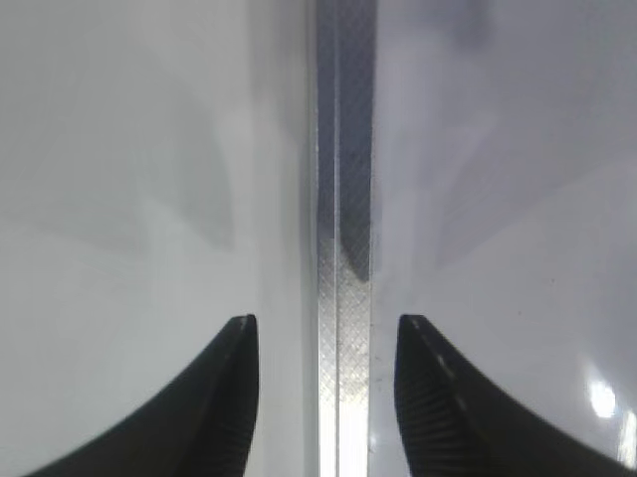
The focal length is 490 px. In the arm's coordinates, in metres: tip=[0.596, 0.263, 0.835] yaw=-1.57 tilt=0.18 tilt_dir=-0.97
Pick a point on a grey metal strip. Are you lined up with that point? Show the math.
Grey metal strip: pixel (345, 22)
Where the gripper would land: (313, 301)
Gap right in the picture ≈ 0.009 m
Gap up in the picture ≈ 0.080 m
Picture right, in the arm's axes = (cos(yaw), sin(yaw)) = (cos(-1.57), sin(-1.57)) = (0.001, -1.000)
Picture up, in the arm's axes = (-sin(yaw), cos(yaw)) = (1.000, 0.001)
Move = gap right × picture right + gap up × picture up = 0.009 × (0.001, -1.000) + 0.080 × (1.000, 0.001) = (0.080, -0.009) m
New position = tip + move = (0.596, 0.263) + (0.080, -0.009) = (0.676, 0.254) m
Length of the move = √(0.080² + (-0.009)²) = 0.081 m
Lined up (within 0.02 m)? 0.081 ≥ 0.02, so no
